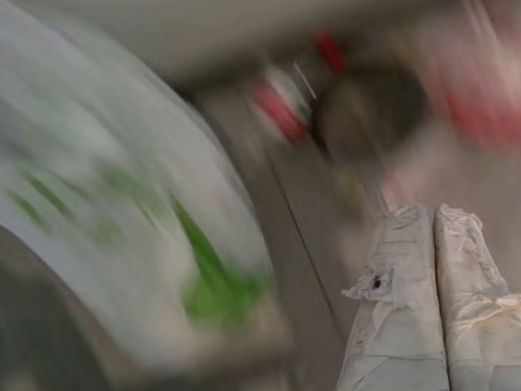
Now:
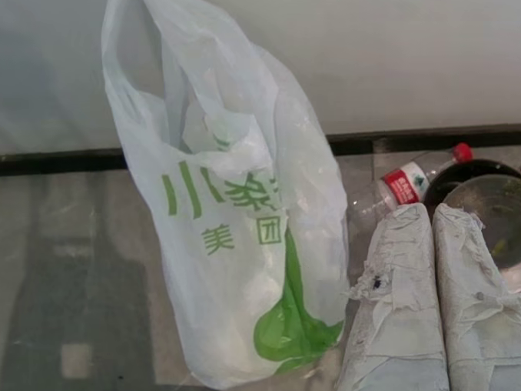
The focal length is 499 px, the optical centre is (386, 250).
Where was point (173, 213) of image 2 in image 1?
[45, 229]
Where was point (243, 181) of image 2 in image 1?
[102, 176]
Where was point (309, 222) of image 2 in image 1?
[195, 191]
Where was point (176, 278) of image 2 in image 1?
[81, 290]
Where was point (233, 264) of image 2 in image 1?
[135, 254]
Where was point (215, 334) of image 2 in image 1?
[148, 325]
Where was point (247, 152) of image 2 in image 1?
[92, 146]
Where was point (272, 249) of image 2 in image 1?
[168, 228]
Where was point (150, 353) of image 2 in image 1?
[94, 360]
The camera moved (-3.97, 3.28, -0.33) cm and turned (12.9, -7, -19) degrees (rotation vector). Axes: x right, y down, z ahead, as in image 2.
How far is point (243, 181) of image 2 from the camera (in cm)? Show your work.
In image 1: (102, 176)
Lens distortion: small
With the camera's turn undone = (102, 176) rotated by (-12.9, 7, 19) degrees = (201, 216)
Shift in x = 201 - 243 = -42 px
Pixels from centre = 201 - 386 = -185 px
Depth = (focal length · move right - pixels from centre · move ahead) / shift = (499 · (-3.97) - (-185) · (-0.33)) / (-42) = (-1981.03 - 61.05) / (-42) = -2042.08 / (-42) = 48.6 cm
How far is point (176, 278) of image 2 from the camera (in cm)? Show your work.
In image 1: (81, 290)
Lens distortion: small
With the camera's turn undone = (81, 290) rotated by (-12.9, 7, 19) degrees = (139, 309)
Shift in x = 139 - 176 = -37 px
Pixels from centre = 139 - 386 = -247 px
Depth = (focal length · move right - pixels from centre · move ahead) / shift = (499 · (-3.97) - (-247) · (-0.33)) / (-37) = (-1981.03 - 81.51) / (-37) = -2062.54 / (-37) = 55.7 cm
